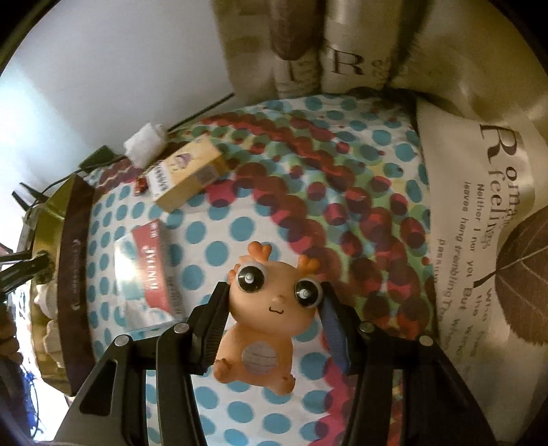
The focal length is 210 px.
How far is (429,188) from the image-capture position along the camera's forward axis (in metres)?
0.17

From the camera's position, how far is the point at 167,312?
15.4cm

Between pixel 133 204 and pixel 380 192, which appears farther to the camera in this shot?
pixel 133 204

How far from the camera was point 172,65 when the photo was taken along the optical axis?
7.40 inches

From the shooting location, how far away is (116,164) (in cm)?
27.4

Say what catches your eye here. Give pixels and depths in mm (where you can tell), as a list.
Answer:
- bright dotted cloth [308,213]: 187 mm
- printed cushion [480,213]
- orange toy [271,302]: 102 mm

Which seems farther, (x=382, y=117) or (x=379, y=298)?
(x=382, y=117)

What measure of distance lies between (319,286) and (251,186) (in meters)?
0.14

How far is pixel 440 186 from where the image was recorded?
6.33 inches

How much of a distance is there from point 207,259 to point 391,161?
216 millimetres

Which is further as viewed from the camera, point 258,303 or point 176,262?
point 176,262

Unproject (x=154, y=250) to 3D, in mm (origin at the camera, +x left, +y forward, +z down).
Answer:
(112, 176, 18)

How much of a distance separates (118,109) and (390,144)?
1.268 ft

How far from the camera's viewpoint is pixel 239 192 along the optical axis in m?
0.21

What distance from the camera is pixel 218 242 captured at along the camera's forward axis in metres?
0.19

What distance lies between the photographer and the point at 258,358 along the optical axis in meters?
0.10

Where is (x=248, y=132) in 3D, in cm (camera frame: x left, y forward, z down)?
(3.1, 24.0, -12.3)

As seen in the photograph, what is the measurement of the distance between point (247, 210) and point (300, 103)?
167mm
